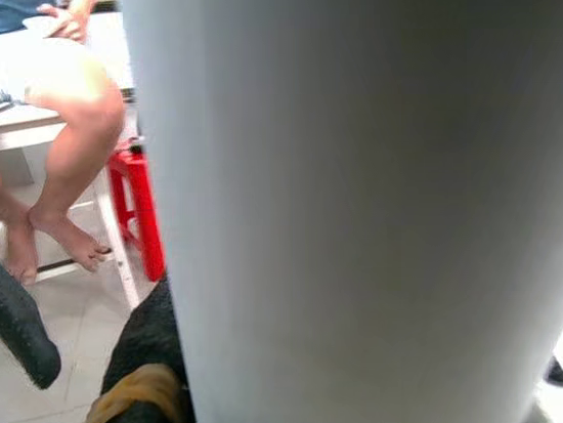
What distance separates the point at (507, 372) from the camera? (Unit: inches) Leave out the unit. 2.4
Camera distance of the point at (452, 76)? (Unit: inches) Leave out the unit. 1.6
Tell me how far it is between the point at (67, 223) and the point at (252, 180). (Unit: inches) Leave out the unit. 41.0
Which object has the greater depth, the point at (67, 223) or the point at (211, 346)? point at (67, 223)
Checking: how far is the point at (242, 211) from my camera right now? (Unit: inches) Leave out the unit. 2.0
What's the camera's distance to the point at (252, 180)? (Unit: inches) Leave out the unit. 2.0
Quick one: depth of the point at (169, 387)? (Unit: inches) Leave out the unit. 2.6
